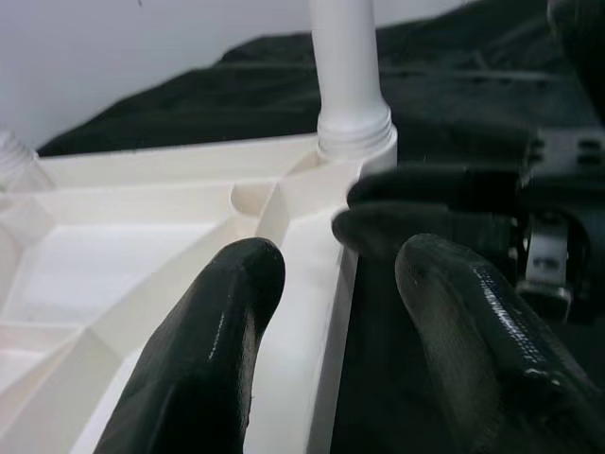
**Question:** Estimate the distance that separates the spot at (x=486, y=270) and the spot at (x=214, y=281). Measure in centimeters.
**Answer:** 5.1 cm.

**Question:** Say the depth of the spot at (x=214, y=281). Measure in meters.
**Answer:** 0.072 m.

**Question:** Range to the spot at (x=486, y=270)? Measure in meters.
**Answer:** 0.072 m.

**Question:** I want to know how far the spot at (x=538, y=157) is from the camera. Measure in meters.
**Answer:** 0.131 m.

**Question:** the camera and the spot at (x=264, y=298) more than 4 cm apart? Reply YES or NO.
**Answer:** YES.

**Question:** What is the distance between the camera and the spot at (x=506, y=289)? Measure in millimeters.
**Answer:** 69 mm.

